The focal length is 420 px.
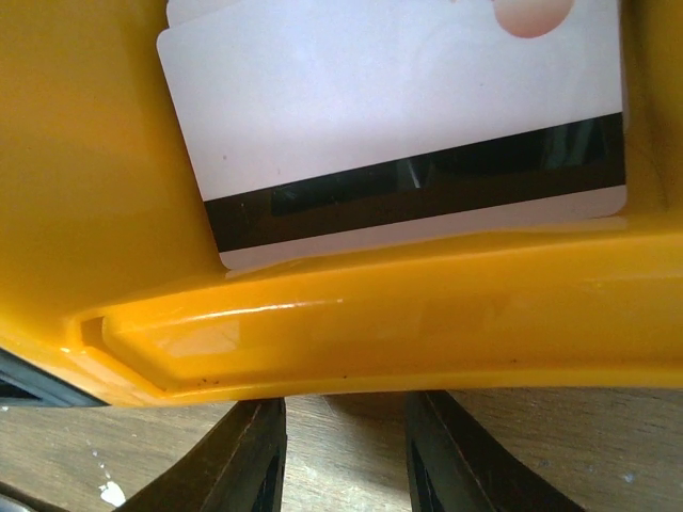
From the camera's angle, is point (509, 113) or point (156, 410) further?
point (156, 410)

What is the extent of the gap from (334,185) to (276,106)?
2.0cm

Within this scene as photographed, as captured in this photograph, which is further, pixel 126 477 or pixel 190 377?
pixel 126 477

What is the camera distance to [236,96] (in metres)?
0.086

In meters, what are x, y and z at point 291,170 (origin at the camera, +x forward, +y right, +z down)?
(0.088, -0.011, -0.018)

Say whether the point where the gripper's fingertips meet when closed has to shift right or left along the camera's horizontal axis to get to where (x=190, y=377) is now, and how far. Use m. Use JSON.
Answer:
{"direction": "left", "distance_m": 0.028}

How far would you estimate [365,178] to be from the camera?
86mm

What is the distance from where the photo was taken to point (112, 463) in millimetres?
127

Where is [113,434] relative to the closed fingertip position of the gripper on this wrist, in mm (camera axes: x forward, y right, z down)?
(31, -71, 21)

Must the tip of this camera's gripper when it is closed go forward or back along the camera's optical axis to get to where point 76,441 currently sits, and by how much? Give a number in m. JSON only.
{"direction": "forward", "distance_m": 0.036}

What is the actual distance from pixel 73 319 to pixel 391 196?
6.1cm

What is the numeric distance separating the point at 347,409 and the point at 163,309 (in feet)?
0.182

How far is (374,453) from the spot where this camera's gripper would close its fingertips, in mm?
17

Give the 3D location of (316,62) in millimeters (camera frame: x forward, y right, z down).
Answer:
(81, -5, -38)

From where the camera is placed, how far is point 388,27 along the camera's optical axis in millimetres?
76

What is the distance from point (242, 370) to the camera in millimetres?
72

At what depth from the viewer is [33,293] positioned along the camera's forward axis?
0.062 meters

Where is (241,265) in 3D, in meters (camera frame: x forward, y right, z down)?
(0.096, -0.023, 0.002)

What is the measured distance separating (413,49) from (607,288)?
0.174 ft

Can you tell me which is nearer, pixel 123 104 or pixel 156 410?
pixel 123 104

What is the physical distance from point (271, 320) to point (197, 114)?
52 millimetres

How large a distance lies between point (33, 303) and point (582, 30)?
0.098 m

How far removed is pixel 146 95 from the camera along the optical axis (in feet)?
0.289

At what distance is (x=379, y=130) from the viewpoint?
0.082m

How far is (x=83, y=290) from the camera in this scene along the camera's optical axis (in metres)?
0.069
